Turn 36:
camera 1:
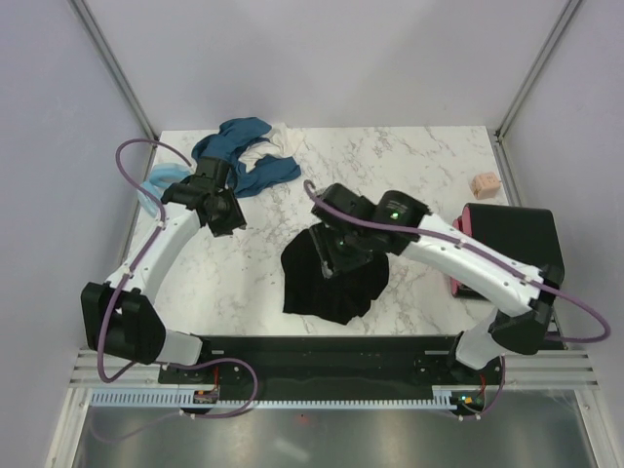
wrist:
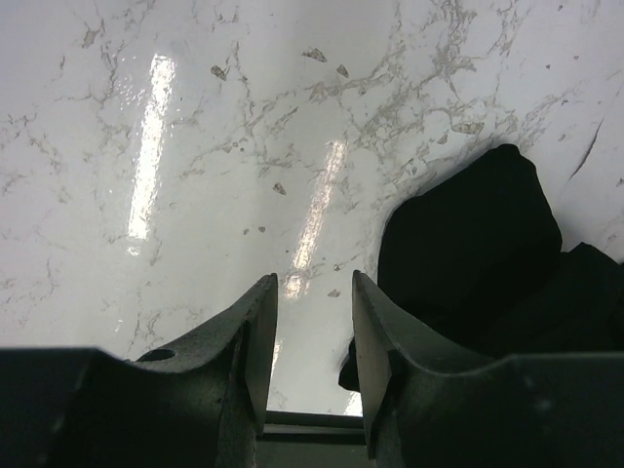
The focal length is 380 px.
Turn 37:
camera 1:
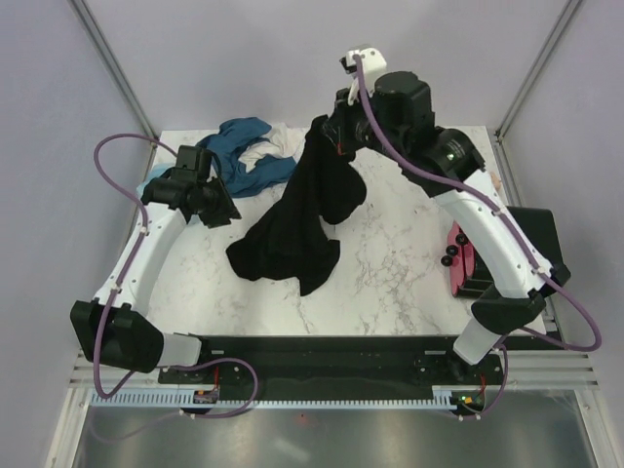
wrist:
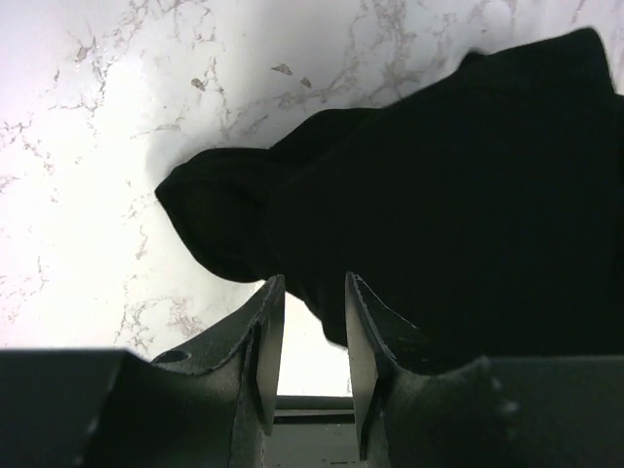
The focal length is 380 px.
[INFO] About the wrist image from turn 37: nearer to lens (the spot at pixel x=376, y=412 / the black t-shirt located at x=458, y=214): spot at pixel x=376, y=412
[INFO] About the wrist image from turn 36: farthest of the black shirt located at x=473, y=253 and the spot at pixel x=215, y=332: black shirt located at x=473, y=253
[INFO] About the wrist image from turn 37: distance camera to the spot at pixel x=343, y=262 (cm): 25.6
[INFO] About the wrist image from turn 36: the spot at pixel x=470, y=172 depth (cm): 28.8
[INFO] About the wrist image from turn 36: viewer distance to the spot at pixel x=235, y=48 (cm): 23.3
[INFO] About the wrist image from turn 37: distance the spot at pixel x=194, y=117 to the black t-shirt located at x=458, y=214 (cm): 19.8
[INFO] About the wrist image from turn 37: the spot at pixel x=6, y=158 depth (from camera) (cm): 25.4
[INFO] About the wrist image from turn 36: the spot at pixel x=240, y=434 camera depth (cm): 7.9
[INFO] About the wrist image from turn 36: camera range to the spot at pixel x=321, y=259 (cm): 30.7
